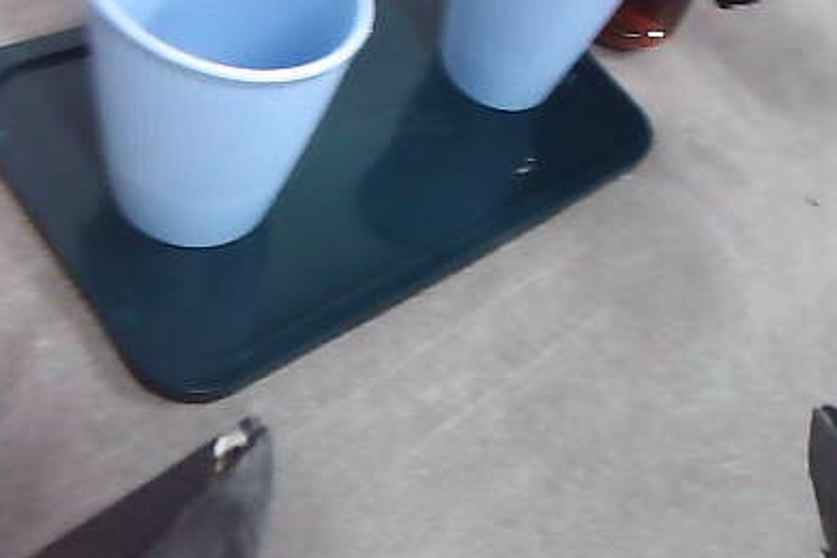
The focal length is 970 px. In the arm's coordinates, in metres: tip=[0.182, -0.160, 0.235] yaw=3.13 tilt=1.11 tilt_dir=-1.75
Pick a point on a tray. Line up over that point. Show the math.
Tray: at (415, 179)
Going straight down, the gripper lands: below the image
Gap right in the image ~ 0.007 m
Gap up in the image ~ 0.228 m
Image right, in the arm's axes = (cos(yaw), sin(yaw)) = (cos(3.13), sin(3.13)) = (-1.000, 0.012)
Image up, in the arm's axes = (-sin(yaw), cos(yaw)) = (-0.012, -1.000)
Move = gap right * image right + gap up * image up = 0.007 * (-1.000, 0.012) + 0.228 * (-0.012, -1.000) = (-0.010, -0.228) m
New position = tip + move = (0.182, -0.160) + (-0.010, -0.228) = (0.172, -0.388) m
Length of the move = sqrt((-0.010)**2 + (-0.228)**2) = 0.228 m
Already lined up (within 0.02 m)? 0.228 >= 0.02, so no
